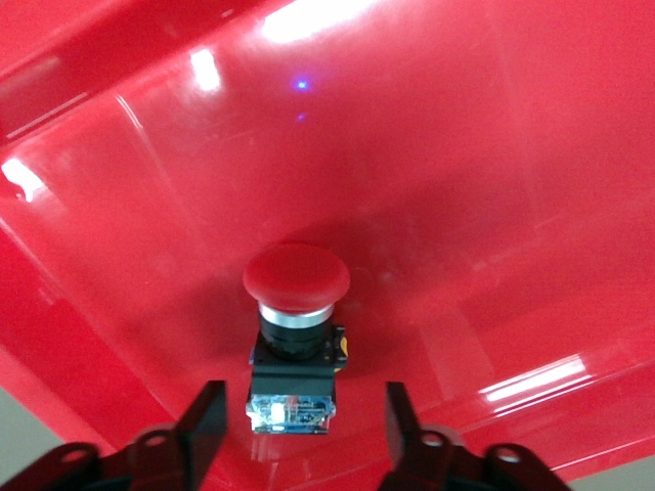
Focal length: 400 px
To grasp the red button, the gripper must open about 1.5 inches.
